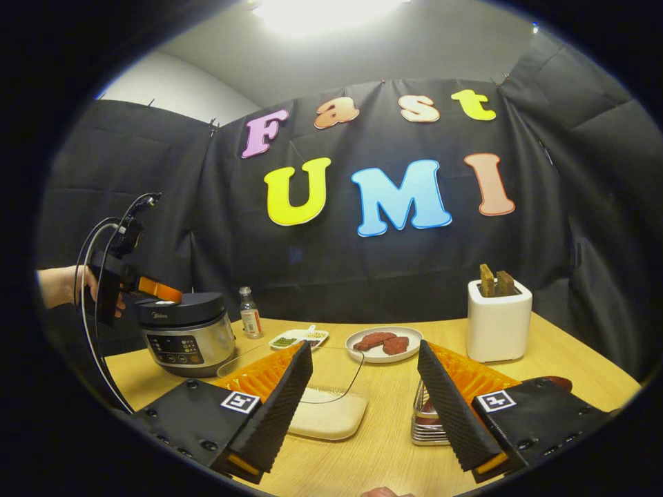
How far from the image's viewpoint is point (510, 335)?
26.8 centimetres

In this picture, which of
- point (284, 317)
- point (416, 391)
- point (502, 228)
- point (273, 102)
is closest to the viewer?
point (416, 391)

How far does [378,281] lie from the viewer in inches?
30.82

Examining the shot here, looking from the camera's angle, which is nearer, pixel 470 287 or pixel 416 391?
pixel 416 391

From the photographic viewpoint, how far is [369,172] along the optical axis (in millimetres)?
820

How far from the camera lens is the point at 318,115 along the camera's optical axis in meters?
0.927

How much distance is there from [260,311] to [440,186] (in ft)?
3.203

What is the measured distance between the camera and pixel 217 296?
49.5cm

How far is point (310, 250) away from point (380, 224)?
0.969 ft

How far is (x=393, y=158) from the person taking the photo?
2.615ft

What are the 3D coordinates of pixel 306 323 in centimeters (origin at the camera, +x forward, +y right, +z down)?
(82.5, -10.5, 33.3)

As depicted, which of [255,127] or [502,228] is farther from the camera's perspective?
[255,127]

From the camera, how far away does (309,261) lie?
0.875 meters

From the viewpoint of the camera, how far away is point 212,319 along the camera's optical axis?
0.423 meters

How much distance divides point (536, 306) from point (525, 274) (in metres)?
0.166

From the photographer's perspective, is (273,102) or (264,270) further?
(273,102)

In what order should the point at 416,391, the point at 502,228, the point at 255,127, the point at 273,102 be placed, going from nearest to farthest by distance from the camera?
the point at 416,391, the point at 502,228, the point at 255,127, the point at 273,102

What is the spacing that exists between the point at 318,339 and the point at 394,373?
295mm

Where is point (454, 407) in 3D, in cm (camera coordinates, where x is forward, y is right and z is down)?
(5.8, 4.8, 7.7)

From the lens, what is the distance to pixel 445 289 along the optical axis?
70.1cm

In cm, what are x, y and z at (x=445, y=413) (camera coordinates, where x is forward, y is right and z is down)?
(6.4, 4.8, 8.8)

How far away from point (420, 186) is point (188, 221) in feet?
3.792

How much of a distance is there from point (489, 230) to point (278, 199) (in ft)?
2.865
